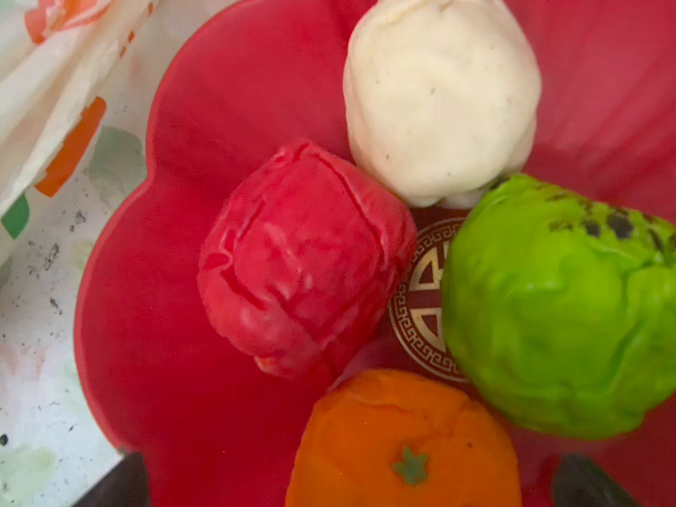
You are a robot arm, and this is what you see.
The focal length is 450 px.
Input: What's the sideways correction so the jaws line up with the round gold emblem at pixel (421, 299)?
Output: 0.03 metres to the right
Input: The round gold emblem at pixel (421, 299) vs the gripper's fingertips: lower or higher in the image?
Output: higher
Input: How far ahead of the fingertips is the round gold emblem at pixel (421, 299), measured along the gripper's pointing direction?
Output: 0.08 metres
